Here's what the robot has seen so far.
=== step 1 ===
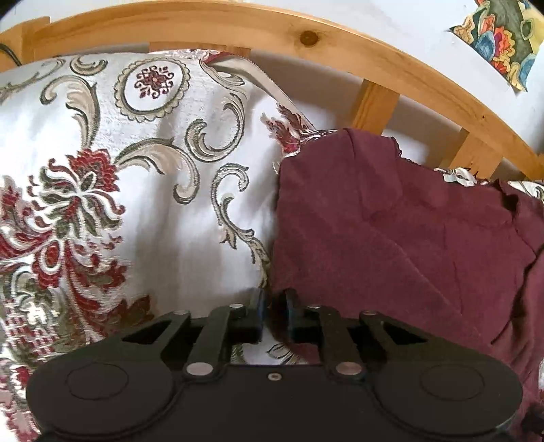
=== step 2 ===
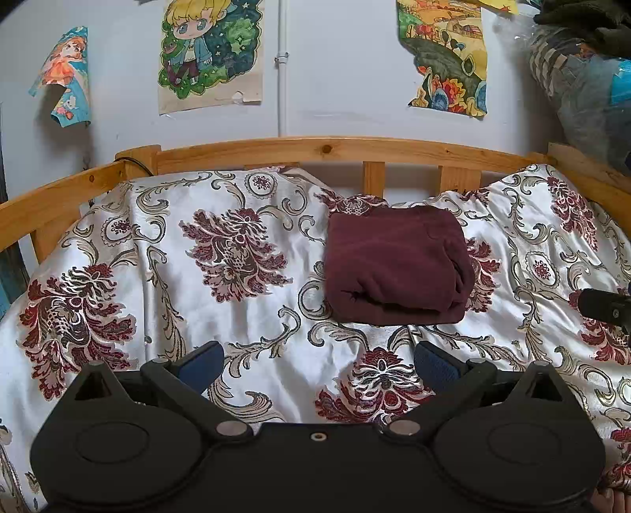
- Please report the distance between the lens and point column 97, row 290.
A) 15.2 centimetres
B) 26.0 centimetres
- B
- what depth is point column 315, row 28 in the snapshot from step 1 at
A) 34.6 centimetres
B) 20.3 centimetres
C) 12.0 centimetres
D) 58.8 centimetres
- B
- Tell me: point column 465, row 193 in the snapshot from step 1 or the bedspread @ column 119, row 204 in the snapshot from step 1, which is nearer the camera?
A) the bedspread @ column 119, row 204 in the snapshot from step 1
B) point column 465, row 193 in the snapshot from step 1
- A
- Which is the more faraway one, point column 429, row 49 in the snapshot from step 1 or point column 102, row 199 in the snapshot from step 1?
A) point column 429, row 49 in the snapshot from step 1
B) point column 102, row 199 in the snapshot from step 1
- A
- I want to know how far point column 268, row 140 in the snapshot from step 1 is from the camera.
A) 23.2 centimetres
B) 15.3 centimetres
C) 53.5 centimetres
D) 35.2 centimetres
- A
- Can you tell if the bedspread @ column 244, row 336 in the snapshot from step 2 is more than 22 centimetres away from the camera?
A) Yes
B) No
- A
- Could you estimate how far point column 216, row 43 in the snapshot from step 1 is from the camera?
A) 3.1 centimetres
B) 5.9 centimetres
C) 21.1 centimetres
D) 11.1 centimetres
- C
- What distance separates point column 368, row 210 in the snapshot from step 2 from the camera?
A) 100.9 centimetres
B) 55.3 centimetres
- B
